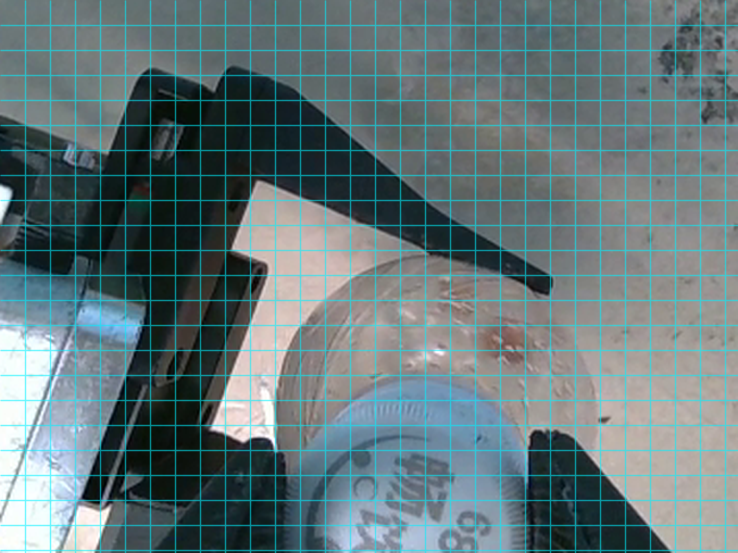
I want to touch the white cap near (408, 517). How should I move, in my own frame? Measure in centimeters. Left 0.0 cm; down 0.0 cm; back 0.6 cm
